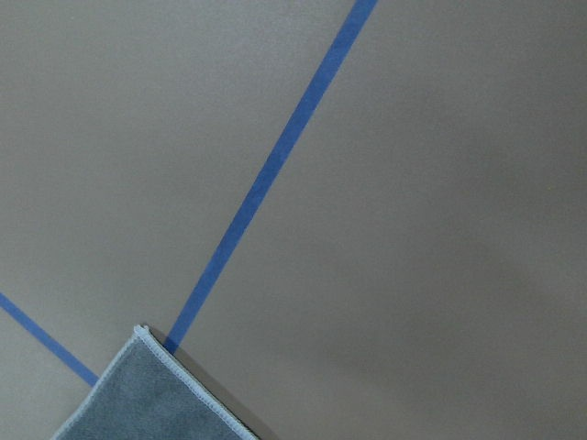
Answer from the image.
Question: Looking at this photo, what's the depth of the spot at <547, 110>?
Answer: 0.202m.

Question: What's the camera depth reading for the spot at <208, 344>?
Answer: 0.273m.

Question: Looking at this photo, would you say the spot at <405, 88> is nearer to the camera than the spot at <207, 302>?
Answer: Yes.

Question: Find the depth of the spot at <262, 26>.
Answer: 0.241m.

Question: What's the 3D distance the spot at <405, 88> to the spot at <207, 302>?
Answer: 0.173m.

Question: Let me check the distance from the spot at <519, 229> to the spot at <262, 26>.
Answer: 0.177m.

